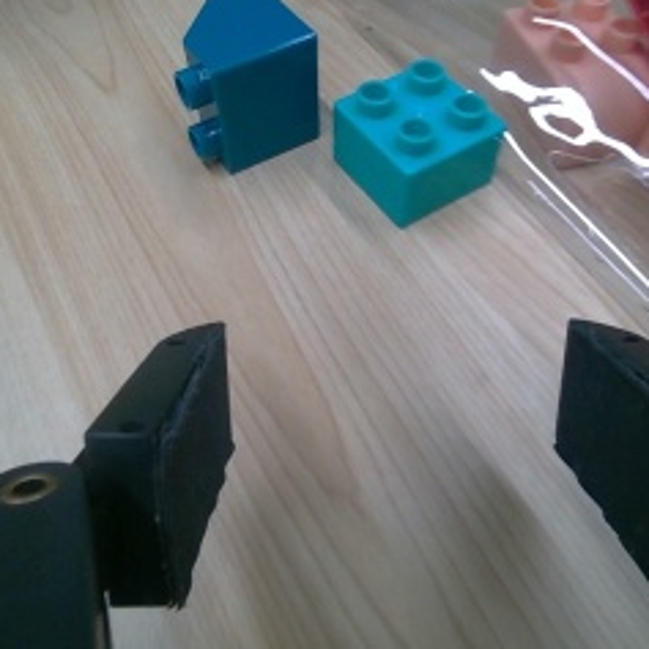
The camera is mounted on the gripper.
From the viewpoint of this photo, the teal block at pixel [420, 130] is 5.7 inches away.
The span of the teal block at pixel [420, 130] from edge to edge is 1.4 inches.
